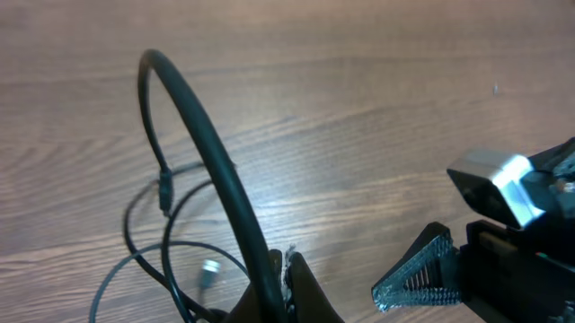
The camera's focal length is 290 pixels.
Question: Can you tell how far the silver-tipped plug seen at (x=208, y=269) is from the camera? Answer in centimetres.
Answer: 35.1

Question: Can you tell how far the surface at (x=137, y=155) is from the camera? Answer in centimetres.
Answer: 37.1

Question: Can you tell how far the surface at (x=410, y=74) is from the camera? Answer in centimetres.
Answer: 51.2

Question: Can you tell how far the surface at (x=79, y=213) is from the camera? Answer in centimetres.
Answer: 33.8

